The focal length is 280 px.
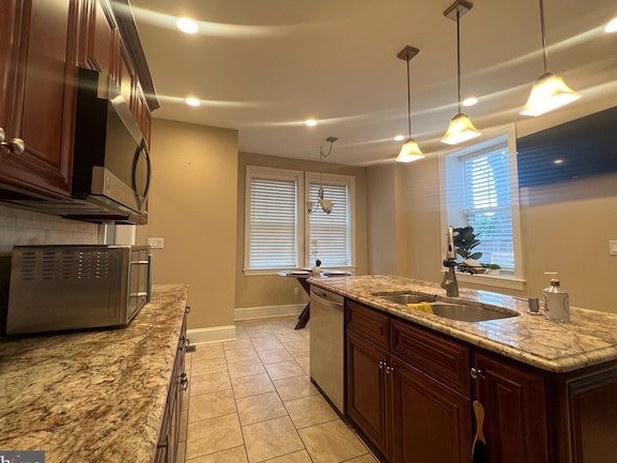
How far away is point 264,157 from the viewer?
468cm

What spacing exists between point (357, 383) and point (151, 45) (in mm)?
2766

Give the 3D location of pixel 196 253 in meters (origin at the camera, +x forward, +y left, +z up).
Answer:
(3.35, 1.36, -0.26)

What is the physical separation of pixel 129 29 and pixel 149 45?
192 mm

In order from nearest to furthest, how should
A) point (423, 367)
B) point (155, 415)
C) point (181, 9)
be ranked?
point (155, 415) → point (423, 367) → point (181, 9)

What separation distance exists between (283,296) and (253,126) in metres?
2.76

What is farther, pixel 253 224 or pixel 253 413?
pixel 253 224

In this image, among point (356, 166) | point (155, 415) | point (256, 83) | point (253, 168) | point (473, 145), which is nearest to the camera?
point (155, 415)

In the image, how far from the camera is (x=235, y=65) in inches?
87.5

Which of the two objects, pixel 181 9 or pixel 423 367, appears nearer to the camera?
pixel 423 367

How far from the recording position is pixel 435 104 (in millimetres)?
2908

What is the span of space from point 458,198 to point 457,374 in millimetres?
3505

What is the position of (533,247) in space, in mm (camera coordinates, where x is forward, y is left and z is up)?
(3064, -2424, -165)

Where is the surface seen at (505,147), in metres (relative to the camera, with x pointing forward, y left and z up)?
(3.45, -2.43, 1.05)

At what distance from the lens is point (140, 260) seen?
144cm

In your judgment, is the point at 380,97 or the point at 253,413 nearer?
the point at 253,413

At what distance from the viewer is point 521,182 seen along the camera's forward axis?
10.2 ft

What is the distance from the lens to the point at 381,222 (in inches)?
202

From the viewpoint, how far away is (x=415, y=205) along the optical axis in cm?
465

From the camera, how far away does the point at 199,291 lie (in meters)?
3.36

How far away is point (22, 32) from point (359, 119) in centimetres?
309

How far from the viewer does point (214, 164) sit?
3416 millimetres

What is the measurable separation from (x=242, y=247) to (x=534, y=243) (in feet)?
12.5
